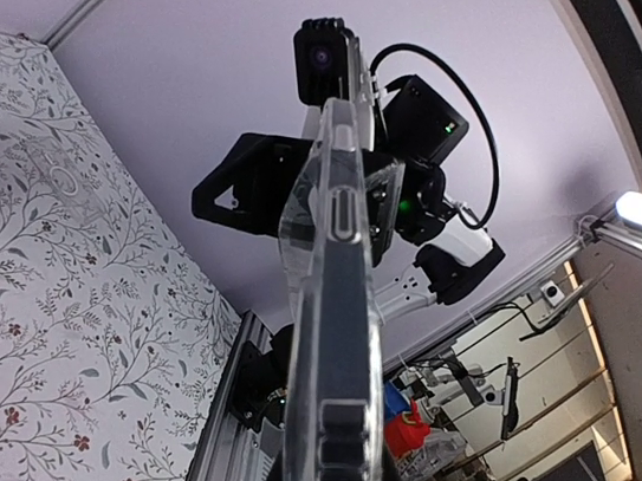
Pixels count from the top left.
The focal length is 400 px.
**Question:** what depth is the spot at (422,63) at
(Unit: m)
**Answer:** 0.703 meters.

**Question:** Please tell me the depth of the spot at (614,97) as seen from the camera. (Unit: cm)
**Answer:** 211.7 centimeters.

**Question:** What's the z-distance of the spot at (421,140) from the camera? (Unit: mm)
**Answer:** 299 millimeters.

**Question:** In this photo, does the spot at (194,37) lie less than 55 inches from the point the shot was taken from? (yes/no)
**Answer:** Yes.

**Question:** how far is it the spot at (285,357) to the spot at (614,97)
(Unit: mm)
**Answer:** 2791 millimeters.

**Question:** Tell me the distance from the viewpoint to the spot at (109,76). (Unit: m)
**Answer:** 0.693 meters.

